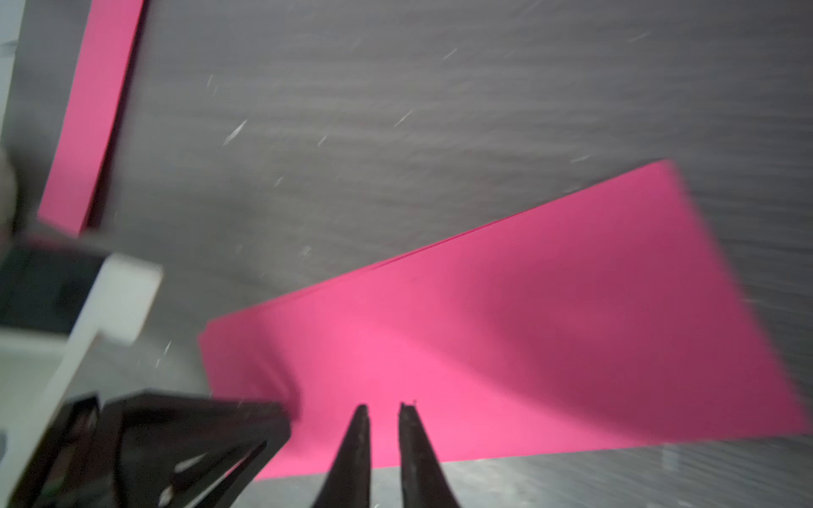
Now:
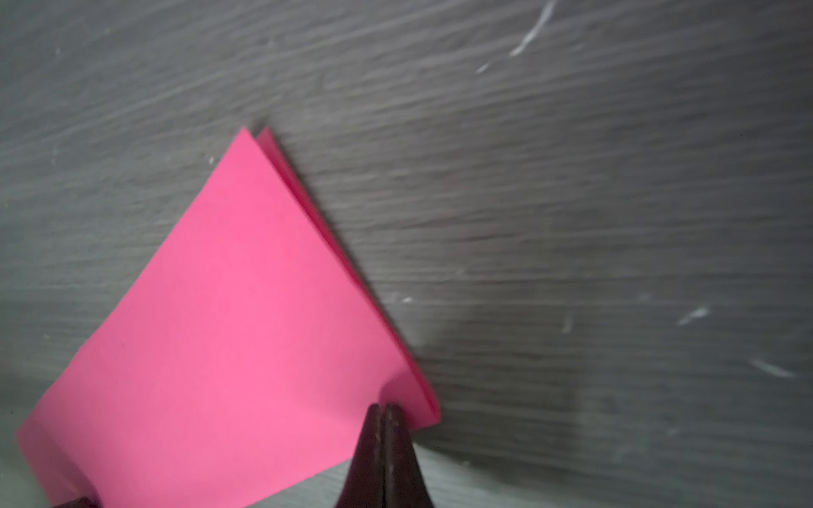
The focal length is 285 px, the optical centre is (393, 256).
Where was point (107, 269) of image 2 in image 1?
[426, 205]
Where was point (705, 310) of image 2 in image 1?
out of view
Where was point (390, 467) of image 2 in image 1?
on the gripper
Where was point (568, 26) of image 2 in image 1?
out of view
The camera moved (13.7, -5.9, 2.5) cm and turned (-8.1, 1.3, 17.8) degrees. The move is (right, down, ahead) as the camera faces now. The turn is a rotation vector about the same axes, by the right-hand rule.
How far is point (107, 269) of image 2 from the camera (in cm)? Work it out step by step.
In image 1: (426, 205)
Lens distortion: small
With the camera's turn undone = (426, 205) rotated by (8.1, -1.3, -17.8) degrees = (397, 156)
Disparity in x = 397 - 107 = 290 px
Pixels from centre = 397 - 393 = 4 px
Depth = (focal length * move right - pixels from centre * move ahead) / disparity = (285 * 13.7 - 4 * 2.5) / 290 = (3904.5 - 10) / 290 = 3894.5 / 290 = 13.4 cm
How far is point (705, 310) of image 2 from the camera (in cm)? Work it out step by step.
In image 1: out of view, so can't triangulate
Depth: about 6.4 cm
